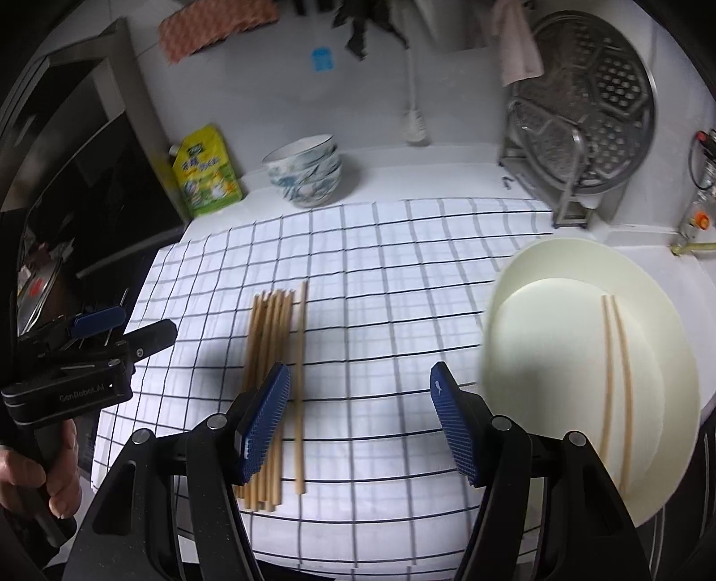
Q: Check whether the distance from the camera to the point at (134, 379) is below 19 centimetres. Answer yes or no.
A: No.
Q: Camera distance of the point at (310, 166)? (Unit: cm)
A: Roughly 35.4 centimetres.
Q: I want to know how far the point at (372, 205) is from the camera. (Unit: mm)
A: Depth: 374 millimetres.
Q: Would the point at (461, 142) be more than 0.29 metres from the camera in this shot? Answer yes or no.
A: Yes.
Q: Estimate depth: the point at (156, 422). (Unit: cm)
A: Depth: 24.2 centimetres.
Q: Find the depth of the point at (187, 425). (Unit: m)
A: Estimated at 0.240 metres.
